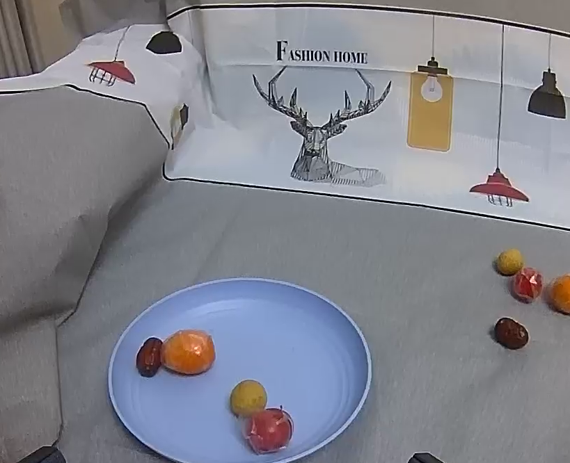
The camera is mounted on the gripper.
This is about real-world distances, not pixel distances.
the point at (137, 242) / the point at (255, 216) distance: 13.7 centimeters
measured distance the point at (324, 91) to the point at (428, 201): 22.1 centimeters
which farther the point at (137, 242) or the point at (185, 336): The point at (137, 242)
